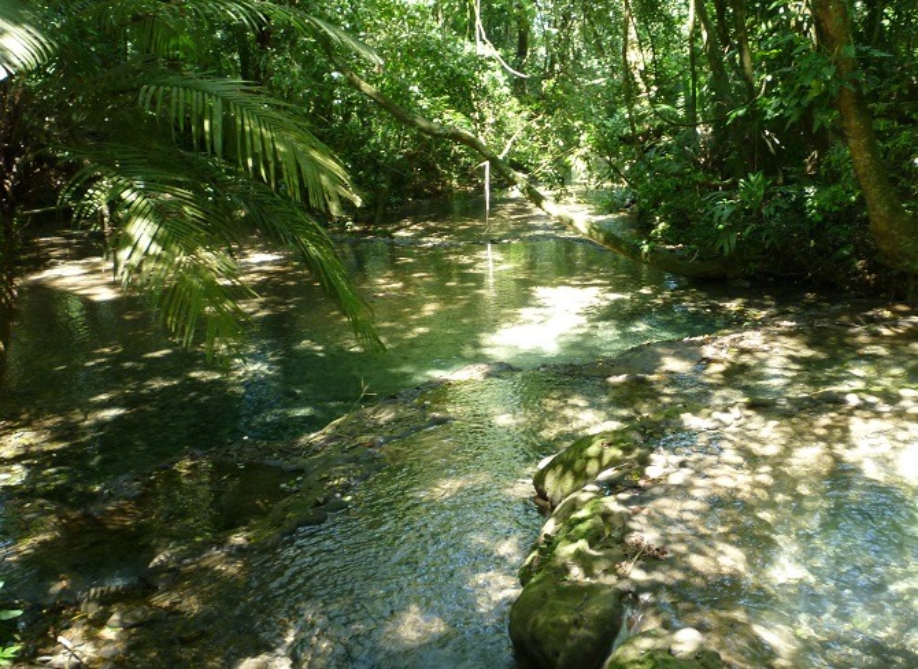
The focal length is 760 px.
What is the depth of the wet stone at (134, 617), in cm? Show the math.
Edge pixels: (105, 623), (156, 613)
True span ≈ 27.1 cm
Span in pixels = √((156 - 105)² + (623 - 613)²) = 52 px
Distance from the camera = focal length × true span / span in pixels = 760 × 27.1 / 52 = 396.1 cm
